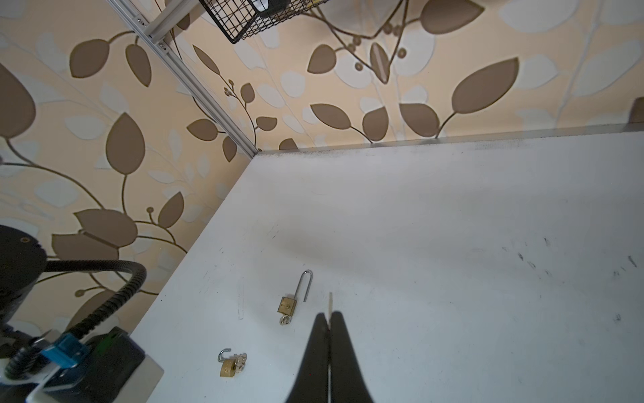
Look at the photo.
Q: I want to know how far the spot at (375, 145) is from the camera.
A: 60.0 centimeters
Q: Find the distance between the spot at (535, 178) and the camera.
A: 35.7 centimeters
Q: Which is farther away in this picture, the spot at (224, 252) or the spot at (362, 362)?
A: The spot at (224, 252)
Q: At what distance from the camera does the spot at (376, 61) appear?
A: 44.5 centimeters
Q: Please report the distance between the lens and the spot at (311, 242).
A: 48.8 centimeters
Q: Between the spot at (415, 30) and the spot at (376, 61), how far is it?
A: 8.5 centimeters
